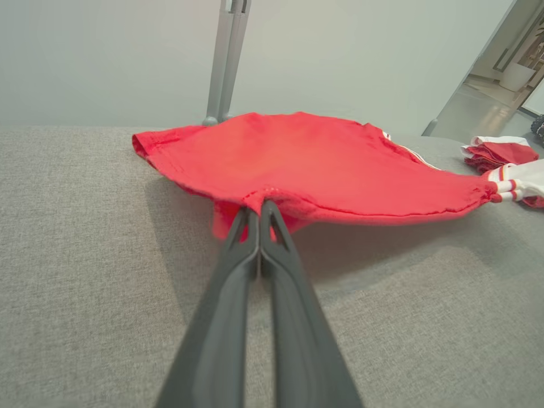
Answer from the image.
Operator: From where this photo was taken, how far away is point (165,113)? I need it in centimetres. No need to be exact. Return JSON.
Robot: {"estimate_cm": 58}
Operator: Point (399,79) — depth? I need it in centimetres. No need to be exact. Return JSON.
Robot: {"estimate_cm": 88}
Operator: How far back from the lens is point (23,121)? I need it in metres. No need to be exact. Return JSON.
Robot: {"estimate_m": 0.46}
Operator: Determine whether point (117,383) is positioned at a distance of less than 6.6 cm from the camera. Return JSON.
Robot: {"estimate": false}
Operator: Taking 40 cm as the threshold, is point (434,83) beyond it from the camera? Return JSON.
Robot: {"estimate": true}
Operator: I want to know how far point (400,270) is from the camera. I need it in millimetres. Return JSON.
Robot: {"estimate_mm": 244}
